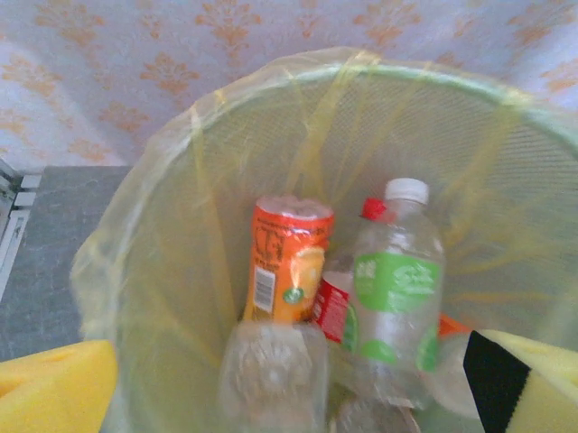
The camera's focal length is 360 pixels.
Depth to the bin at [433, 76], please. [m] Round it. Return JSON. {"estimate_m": 0.21}
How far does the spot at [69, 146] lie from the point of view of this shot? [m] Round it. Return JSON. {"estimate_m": 0.47}
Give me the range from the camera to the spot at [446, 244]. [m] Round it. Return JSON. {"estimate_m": 0.30}
